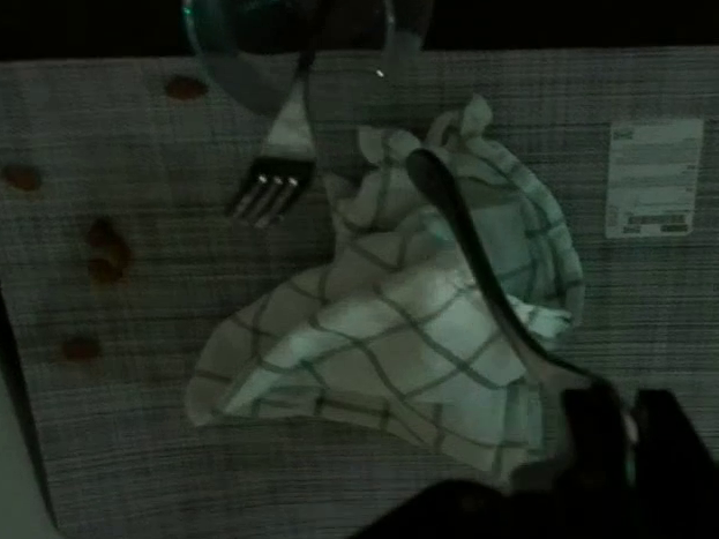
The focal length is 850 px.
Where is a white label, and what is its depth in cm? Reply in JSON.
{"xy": [657, 144], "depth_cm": 41.5}
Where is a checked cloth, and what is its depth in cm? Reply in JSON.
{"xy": [369, 349], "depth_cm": 40.6}
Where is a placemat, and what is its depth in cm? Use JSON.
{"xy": [210, 504], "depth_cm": 53.3}
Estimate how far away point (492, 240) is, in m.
0.395
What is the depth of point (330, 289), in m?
0.405
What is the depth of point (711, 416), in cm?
49.5
